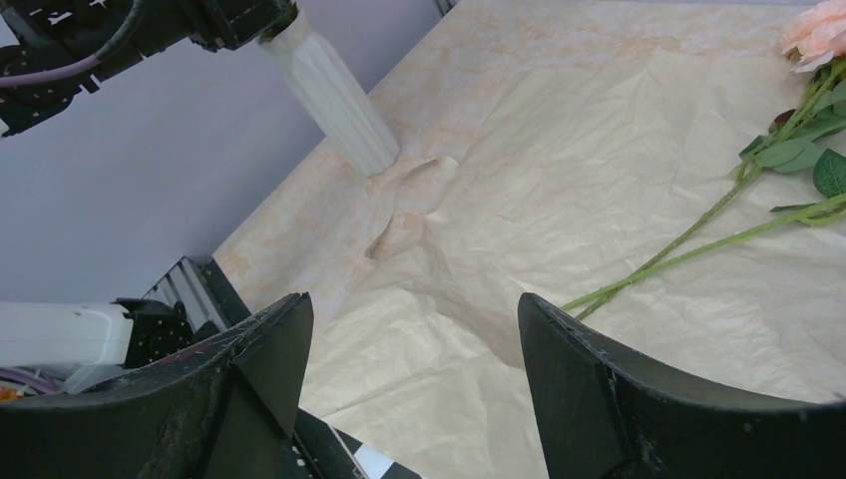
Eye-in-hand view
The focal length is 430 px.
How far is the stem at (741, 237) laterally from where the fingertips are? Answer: 27.9 cm to the right
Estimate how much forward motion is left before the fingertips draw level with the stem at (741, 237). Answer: ~15.9 cm
